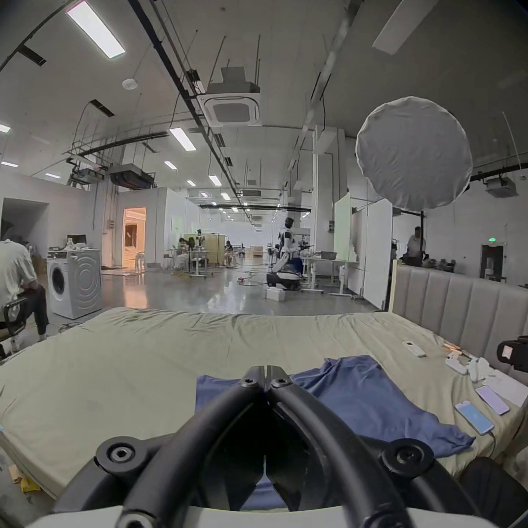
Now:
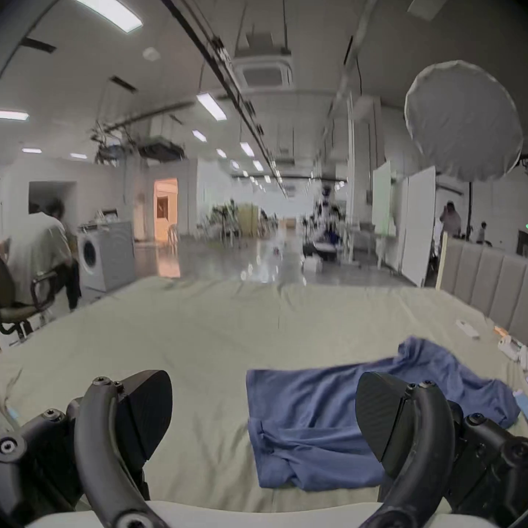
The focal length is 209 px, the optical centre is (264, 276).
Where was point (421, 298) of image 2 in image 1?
[370, 323]
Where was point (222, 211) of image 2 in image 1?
[188, 241]
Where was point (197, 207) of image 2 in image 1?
[165, 236]
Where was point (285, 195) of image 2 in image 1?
[252, 225]
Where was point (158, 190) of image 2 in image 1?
[127, 217]
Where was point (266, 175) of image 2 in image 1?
[233, 205]
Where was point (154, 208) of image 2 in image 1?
[122, 235]
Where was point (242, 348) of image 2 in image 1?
[193, 374]
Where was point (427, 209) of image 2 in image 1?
[385, 235]
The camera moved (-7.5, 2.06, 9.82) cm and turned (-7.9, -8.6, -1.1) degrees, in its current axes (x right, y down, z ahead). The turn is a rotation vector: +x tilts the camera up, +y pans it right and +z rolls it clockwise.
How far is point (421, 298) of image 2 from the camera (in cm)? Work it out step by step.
Same point in image 1: (370, 323)
Lens distortion: too large to triangulate
Depth by eye ≈ 94.0 cm
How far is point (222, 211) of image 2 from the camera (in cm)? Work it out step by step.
Same point in image 1: (188, 241)
Lens distortion: small
Without the rotation = (188, 241) rotated by (7.9, 8.6, 1.1) degrees = (221, 211)
Disparity in x = 221 - 222 = -1 px, too small to triangulate
Depth by eye ≈ 655.3 cm
